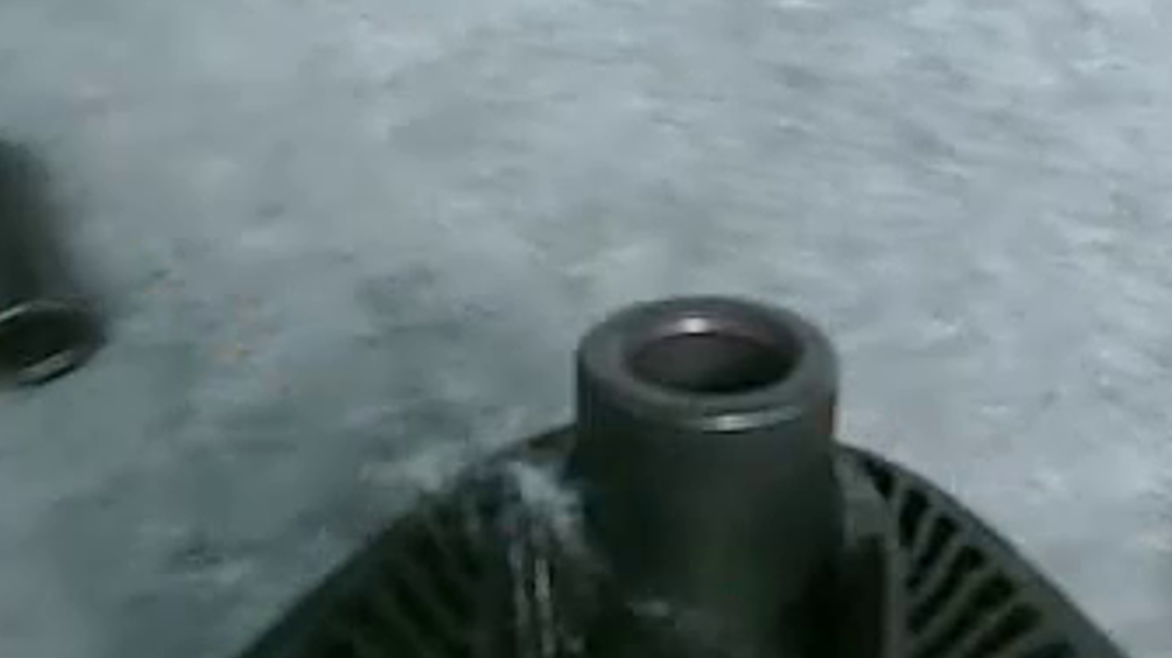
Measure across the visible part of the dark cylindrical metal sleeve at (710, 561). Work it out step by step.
Physical size: about 1.5 cm
Edge pixels: (599, 561), (827, 561)
Apparent size = 827 - 599 = 228 px
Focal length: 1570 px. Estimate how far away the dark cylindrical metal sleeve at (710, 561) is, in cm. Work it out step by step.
Distance = focal length * physical size / apparent size = 1570 * 1.5 / 228 = 10.3 cm
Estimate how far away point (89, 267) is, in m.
0.230
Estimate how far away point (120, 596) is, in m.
0.198
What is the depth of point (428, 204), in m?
0.251
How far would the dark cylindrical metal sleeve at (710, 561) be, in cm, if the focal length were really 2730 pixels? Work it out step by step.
Distance = focal length * physical size / apparent size = 2730 * 1.5 / 228 = 18.0 cm
